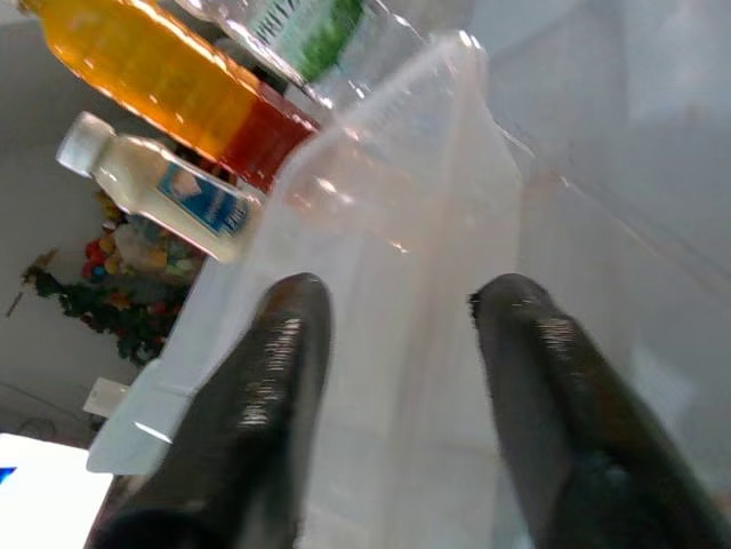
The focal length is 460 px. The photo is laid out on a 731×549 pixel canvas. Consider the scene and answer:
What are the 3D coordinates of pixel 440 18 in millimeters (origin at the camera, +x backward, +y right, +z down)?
(-277, 46, -153)

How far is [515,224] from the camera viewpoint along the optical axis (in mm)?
158

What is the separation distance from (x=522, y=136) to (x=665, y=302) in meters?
0.088

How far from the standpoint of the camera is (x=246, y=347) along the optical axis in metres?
0.070

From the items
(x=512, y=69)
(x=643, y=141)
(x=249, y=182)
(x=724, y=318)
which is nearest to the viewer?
(x=724, y=318)

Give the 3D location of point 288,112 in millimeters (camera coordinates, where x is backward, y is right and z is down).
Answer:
(-294, -49, -101)

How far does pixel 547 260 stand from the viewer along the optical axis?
0.142 meters

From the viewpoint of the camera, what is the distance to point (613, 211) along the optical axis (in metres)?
0.130

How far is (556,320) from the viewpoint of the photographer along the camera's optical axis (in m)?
0.077

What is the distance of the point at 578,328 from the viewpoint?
76 millimetres

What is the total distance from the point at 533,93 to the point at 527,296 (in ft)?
0.398

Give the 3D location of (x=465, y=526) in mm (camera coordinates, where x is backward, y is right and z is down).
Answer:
(-118, 26, 66)

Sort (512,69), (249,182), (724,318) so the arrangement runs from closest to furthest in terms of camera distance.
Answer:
(724,318), (512,69), (249,182)

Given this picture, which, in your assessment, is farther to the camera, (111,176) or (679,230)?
(111,176)

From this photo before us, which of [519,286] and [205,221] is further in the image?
[205,221]

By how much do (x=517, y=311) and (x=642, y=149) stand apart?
0.271ft

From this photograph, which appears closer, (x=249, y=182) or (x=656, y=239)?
(x=656, y=239)

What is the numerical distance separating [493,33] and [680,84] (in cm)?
11.5

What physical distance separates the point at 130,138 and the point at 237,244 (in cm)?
10.3

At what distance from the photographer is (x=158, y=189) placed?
328 millimetres

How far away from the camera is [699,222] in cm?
10.9

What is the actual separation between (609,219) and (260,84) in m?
0.232

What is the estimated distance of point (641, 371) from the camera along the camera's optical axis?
10.7 centimetres
